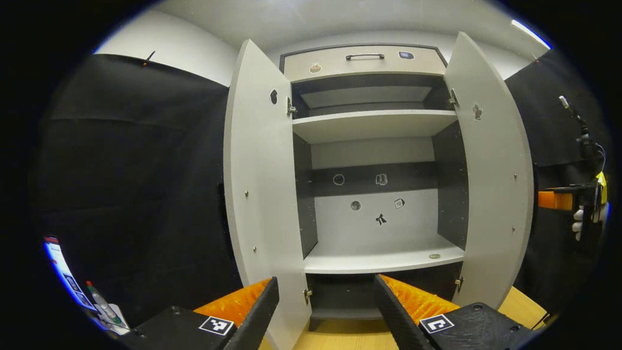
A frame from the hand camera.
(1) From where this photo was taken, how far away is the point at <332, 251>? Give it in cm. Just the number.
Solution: 56.4
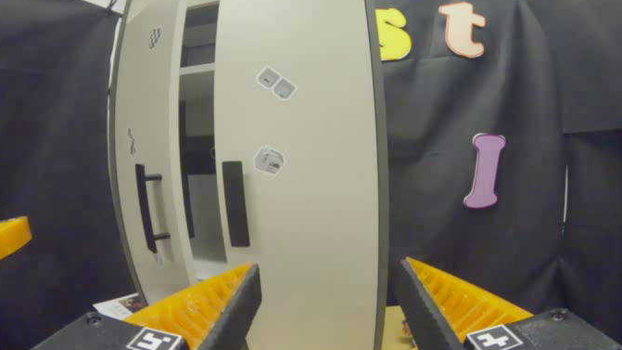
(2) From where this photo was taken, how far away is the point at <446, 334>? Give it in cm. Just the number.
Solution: 7.9
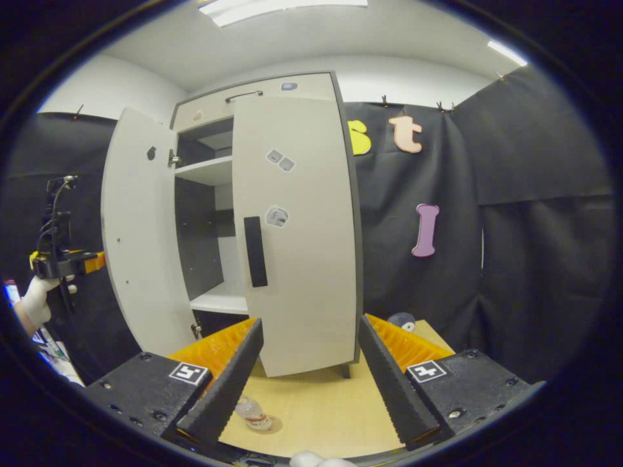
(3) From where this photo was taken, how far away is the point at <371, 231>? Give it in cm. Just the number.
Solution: 103.1
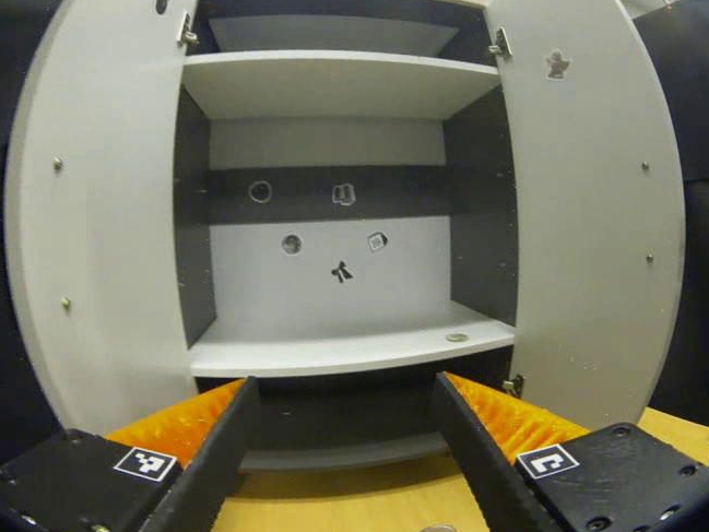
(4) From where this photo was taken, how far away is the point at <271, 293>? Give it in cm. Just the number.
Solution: 64.3
